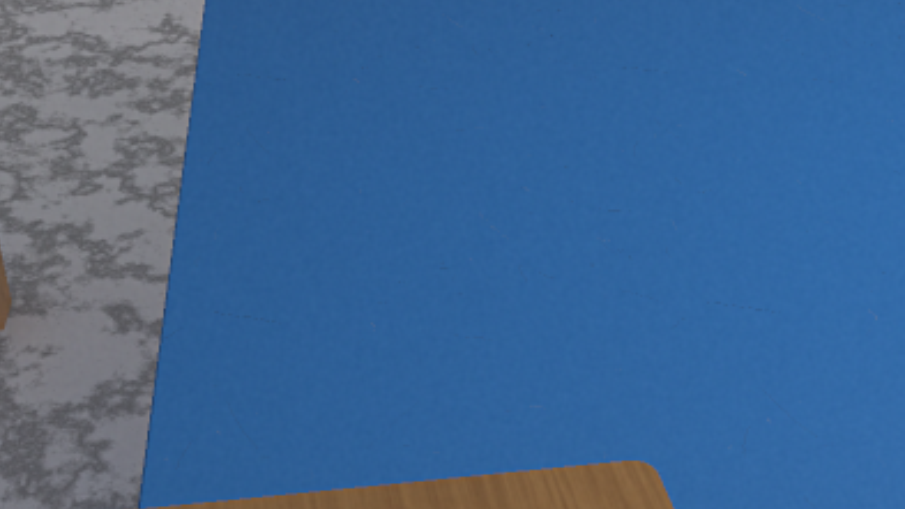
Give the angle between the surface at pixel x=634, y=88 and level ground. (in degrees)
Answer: 0
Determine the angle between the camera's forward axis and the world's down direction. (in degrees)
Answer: 54
